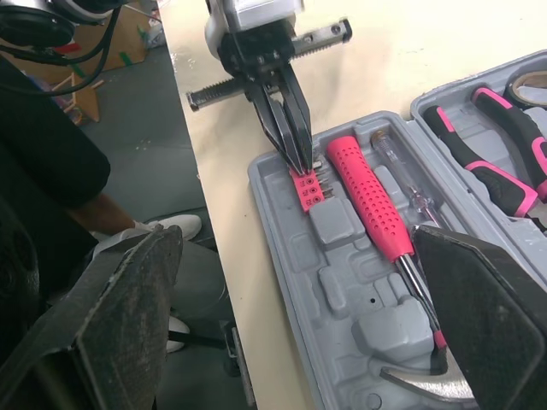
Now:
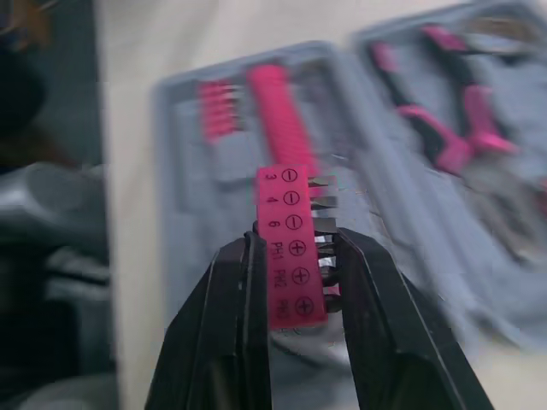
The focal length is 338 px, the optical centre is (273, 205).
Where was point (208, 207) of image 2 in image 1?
[315, 264]
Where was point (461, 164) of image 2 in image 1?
[533, 207]
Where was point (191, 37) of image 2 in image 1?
hidden
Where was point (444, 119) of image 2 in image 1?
[510, 169]
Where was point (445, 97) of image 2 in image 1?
[507, 149]
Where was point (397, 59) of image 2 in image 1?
[455, 119]
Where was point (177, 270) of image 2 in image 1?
[294, 321]
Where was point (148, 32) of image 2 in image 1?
[229, 116]
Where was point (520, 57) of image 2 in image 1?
out of view
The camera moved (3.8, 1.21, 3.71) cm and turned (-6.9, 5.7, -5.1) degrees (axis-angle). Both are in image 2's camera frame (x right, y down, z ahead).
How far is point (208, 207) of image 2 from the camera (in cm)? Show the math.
In image 1: (315, 264)
Lens distortion: small
With the camera's turn undone = (315, 264) rotated by (6.9, -5.7, 5.1) degrees = (277, 224)
Parallax in x = 277 - 208 = 69 px
Pixels from centre = 277 - 273 = 4 px
Depth = (focal length * move right - pixels from centre * move ahead) / parallax = (338 * 3.8 - 4 * 3.71) / 69 = (1284.4 - 14.84) / 69 = 1269.56 / 69 = 18.4 cm
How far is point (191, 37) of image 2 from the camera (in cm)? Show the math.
In image 1: hidden, so can't triangulate
Depth by eye ≈ 27.2 cm
